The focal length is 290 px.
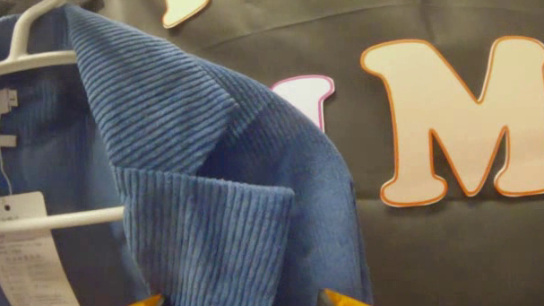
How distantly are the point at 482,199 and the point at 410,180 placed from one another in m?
0.14

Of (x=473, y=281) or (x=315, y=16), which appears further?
(x=315, y=16)

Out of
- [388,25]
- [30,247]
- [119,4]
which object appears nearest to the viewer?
[30,247]

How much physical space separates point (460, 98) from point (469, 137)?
71mm

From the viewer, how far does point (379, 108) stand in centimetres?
45.3

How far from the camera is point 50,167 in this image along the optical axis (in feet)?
0.40

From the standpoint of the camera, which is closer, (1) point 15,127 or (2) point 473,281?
(1) point 15,127

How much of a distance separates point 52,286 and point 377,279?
501mm

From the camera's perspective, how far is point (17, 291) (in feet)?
0.32

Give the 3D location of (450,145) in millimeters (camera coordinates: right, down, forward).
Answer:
(289, -21, 398)

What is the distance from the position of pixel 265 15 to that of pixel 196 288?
1.943 feet

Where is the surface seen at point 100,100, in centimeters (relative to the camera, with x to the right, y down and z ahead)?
(-7.4, -2.9, 10.8)

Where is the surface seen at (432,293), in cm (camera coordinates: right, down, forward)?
(30.4, 27.6, 40.3)

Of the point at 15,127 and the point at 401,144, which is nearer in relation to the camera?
the point at 15,127

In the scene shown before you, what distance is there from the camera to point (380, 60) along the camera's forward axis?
0.43 meters

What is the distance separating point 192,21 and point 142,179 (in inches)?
26.31

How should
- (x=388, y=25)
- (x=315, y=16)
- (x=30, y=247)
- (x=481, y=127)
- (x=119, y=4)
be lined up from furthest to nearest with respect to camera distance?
(x=119, y=4)
(x=315, y=16)
(x=388, y=25)
(x=481, y=127)
(x=30, y=247)

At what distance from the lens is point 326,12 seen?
48.3 centimetres

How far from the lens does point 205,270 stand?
0.11 meters

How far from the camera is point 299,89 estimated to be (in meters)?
0.52

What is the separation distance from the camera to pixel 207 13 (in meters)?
0.61

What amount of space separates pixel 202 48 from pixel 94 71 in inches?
22.51

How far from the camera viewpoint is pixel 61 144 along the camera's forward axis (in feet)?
0.42
